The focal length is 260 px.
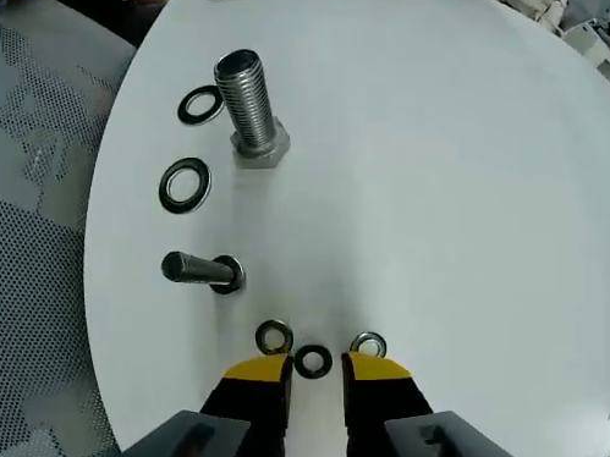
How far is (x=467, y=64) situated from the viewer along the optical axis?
168 millimetres

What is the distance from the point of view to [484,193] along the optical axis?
0.454 ft

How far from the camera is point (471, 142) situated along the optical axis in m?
0.147

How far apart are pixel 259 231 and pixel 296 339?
5.9 centimetres

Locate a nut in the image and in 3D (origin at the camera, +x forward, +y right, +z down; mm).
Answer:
[274, 339], at (121, -15, 55)

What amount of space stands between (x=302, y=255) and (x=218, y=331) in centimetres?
6.0

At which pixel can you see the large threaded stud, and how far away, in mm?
[248,106], 98 mm

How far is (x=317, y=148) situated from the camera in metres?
0.145

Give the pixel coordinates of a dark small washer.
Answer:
(312, 362)

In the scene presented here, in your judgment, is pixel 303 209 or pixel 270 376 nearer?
pixel 270 376

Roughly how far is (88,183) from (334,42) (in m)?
0.239

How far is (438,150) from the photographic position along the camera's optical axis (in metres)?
0.145

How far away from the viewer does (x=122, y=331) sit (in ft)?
0.399

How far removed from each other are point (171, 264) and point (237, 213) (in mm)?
70

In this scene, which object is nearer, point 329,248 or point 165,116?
point 329,248

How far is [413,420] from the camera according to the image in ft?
0.172

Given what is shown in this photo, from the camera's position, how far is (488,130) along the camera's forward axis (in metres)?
0.150

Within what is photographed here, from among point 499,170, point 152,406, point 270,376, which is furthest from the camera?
point 499,170

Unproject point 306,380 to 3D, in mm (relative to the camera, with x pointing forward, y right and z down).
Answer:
(116, 1, 78)

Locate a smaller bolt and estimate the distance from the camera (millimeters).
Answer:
(203, 271), 85 millimeters

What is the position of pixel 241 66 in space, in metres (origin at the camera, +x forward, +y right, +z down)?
(0.080, -0.023, -0.060)
